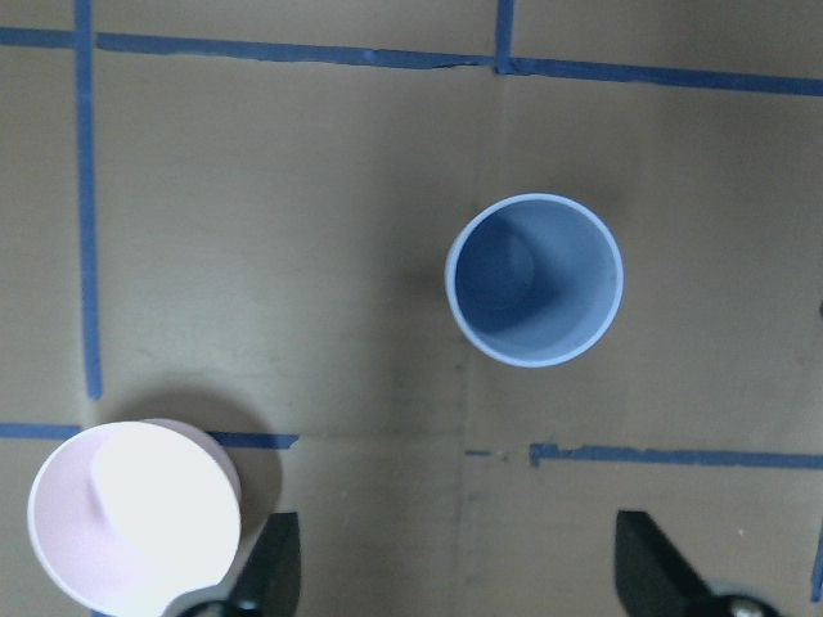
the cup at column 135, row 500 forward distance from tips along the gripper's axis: 0.216 meters.
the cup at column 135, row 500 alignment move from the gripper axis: Left 0.193 meters, then down 0.089 meters.
